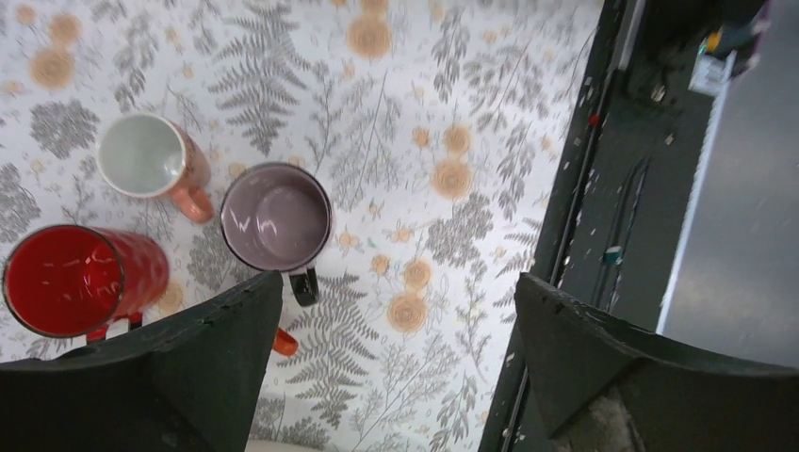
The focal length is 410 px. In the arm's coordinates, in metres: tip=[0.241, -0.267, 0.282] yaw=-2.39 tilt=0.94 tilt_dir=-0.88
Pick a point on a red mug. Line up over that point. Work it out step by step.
Red mug: pixel (84, 273)
Where the gripper would land: (377, 266)
Gap right in the image ~ -0.279 m
Gap up in the image ~ -0.007 m
Image right, in the arm's axes = (cos(yaw), sin(yaw)) = (cos(-2.39), sin(-2.39)) = (-0.731, -0.683)
Image up, in the arm's axes = (-sin(yaw), cos(yaw)) = (0.683, -0.731)
Move = gap right * image right + gap up * image up = -0.279 * (-0.731, -0.683) + (-0.007) * (0.683, -0.731) = (0.199, 0.196) m
Target = tip + move = (0.241, -0.267) + (0.199, 0.196) = (0.440, -0.071) m
Distance to move = sqrt(0.199**2 + 0.196**2) = 0.279 m
Already lined up (within 0.02 m)? 0.279 >= 0.02, so no
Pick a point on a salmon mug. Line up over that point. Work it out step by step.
Salmon mug: pixel (154, 167)
Where the gripper would land: (377, 266)
Gap right in the image ~ -0.213 m
Gap up in the image ~ 0.093 m
Image right, in the arm's axes = (cos(yaw), sin(yaw)) = (cos(-2.39), sin(-2.39)) = (-0.731, -0.683)
Image up, in the arm's axes = (-sin(yaw), cos(yaw)) = (0.683, -0.731)
Move = gap right * image right + gap up * image up = -0.213 * (-0.731, -0.683) + 0.093 * (0.683, -0.731) = (0.219, 0.077) m
Target = tip + move = (0.241, -0.267) + (0.219, 0.077) = (0.460, -0.190) m
Distance to move = sqrt(0.219**2 + 0.077**2) = 0.232 m
Already lined up (within 0.02 m)? 0.232 >= 0.02, so no
